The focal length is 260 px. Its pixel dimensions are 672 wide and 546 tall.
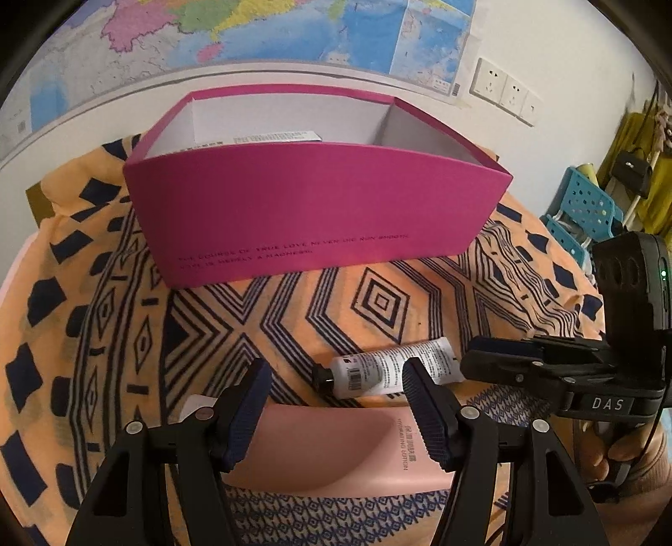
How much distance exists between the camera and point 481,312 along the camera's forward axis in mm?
207

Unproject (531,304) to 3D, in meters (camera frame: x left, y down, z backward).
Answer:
(-0.215, 0.009, -0.227)

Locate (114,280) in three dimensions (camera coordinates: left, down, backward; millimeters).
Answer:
(189, -13, -159)

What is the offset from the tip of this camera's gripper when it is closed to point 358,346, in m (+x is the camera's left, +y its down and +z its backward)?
(-0.015, -0.001, -0.038)

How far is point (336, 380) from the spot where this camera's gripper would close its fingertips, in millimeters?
10

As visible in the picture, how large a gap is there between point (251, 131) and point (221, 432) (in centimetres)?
35.6

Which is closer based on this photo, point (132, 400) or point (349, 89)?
point (132, 400)

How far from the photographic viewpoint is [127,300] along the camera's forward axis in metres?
0.151

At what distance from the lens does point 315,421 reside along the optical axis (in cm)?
11.1

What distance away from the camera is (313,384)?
14.7 centimetres

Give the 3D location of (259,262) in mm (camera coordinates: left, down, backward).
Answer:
(56, -24, -178)

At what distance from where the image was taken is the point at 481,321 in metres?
0.201

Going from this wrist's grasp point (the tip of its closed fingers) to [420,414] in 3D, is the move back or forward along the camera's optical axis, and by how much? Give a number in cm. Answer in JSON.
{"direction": "back", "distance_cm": 3.9}

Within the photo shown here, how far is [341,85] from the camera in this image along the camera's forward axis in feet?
0.980

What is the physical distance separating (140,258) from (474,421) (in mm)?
255

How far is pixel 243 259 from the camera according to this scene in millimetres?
172

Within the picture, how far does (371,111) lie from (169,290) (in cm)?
35.2

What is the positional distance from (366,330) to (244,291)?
0.092 m

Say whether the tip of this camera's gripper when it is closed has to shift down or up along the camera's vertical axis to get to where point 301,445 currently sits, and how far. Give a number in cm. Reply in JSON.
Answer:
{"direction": "down", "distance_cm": 3.1}

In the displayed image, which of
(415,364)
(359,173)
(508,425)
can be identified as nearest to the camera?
(508,425)

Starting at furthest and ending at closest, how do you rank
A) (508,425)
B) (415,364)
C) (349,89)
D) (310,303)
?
(349,89), (310,303), (415,364), (508,425)

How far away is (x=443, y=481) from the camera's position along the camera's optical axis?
0.102 meters

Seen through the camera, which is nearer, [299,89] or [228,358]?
[228,358]

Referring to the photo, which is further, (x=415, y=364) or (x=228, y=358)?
(x=228, y=358)

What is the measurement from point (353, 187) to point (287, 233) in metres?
0.052

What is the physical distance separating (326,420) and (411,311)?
0.113m

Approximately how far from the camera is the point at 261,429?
0.101 metres
